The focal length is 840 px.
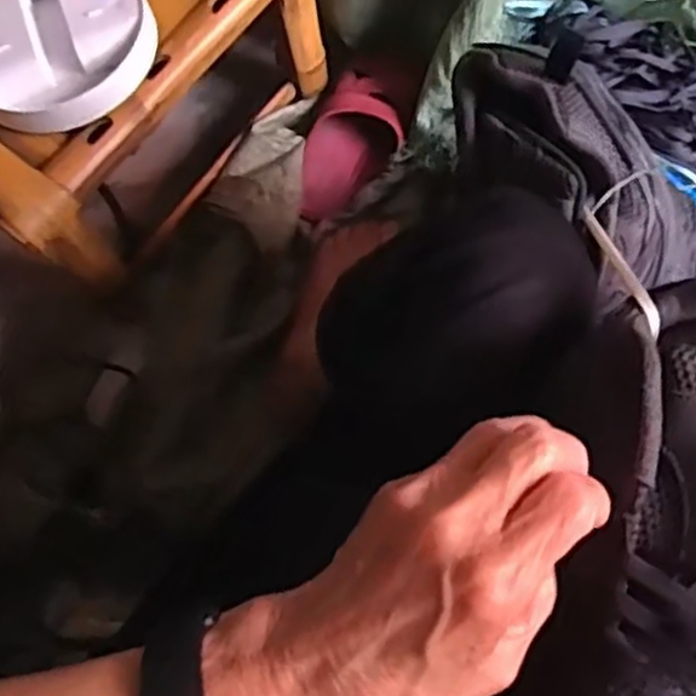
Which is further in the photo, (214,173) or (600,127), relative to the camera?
(214,173)

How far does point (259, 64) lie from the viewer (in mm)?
961

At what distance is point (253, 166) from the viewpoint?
861mm

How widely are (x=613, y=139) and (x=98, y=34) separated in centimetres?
43.3

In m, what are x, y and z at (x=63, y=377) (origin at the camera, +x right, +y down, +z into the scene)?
(-0.278, 0.023, 0.837)

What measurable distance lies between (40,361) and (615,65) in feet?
2.08

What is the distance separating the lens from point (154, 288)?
2.782ft

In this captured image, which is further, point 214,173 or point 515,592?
point 214,173

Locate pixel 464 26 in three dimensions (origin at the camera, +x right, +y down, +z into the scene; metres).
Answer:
(0.108, -0.300, 0.741)

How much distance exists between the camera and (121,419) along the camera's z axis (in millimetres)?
809

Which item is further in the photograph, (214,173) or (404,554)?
(214,173)

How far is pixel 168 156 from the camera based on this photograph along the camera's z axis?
962mm

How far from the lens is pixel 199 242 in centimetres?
83.4

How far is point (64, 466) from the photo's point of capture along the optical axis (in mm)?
813

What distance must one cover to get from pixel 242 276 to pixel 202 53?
0.695 ft

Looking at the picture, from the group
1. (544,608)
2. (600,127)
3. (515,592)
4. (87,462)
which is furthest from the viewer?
(87,462)

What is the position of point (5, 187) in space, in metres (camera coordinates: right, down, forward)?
(-0.268, -0.128, 0.647)

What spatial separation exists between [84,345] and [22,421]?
0.295 feet

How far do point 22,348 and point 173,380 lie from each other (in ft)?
0.59

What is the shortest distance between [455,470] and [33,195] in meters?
0.47

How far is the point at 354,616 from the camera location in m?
0.30

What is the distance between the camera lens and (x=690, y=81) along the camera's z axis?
0.77m

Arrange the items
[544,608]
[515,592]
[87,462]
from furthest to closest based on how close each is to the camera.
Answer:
[87,462], [544,608], [515,592]
